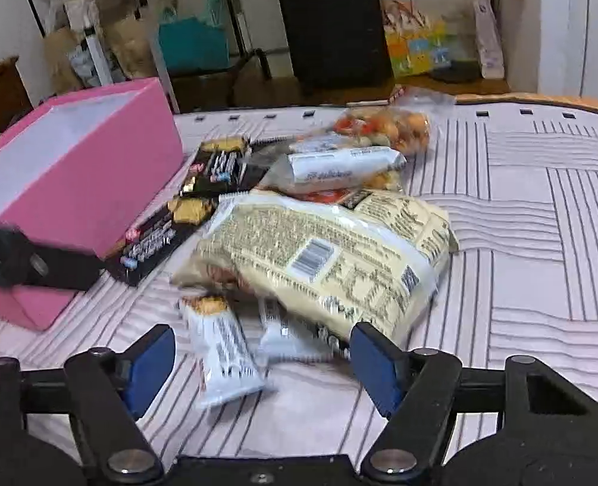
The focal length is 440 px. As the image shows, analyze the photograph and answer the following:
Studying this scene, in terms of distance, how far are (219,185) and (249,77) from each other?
1563 mm

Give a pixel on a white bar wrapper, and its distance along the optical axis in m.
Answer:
[222,350], 0.254 m

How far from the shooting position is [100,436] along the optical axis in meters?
0.06

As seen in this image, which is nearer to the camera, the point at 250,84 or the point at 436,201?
the point at 436,201

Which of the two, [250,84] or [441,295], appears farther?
[250,84]

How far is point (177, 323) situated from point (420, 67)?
5.309ft

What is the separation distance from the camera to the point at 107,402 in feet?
0.23

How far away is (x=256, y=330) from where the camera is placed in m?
0.29

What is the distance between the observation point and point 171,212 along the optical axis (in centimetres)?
40.4

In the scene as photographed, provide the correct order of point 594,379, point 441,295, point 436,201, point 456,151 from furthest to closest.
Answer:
1. point 456,151
2. point 436,201
3. point 441,295
4. point 594,379

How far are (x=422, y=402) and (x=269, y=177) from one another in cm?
24.5

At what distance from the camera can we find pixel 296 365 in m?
0.26

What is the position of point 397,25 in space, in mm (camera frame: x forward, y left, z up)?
(1544, -396, 836)

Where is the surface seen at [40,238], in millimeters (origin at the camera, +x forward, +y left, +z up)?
(316, 208, 3)

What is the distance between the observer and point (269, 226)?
266mm

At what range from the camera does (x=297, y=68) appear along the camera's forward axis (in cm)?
159.4

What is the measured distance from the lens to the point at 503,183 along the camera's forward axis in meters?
0.36

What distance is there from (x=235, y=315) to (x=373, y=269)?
102mm

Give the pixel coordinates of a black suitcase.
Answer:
[332, 19]
